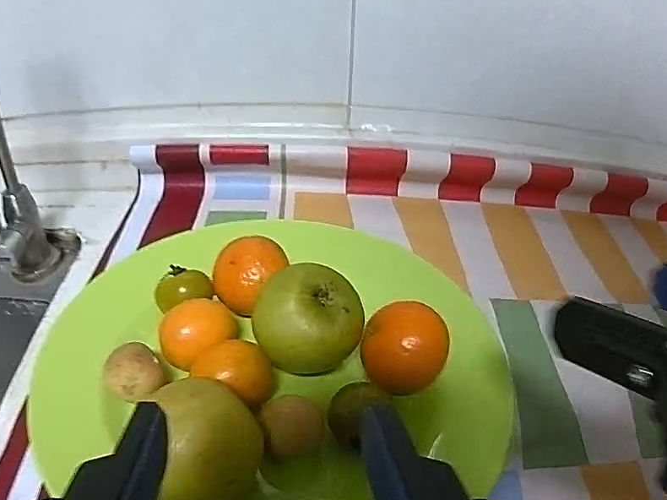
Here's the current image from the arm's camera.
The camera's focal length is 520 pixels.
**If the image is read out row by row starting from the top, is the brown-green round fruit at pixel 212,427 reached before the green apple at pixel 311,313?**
no

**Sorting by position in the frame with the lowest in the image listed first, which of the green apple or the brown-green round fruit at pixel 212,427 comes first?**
the brown-green round fruit

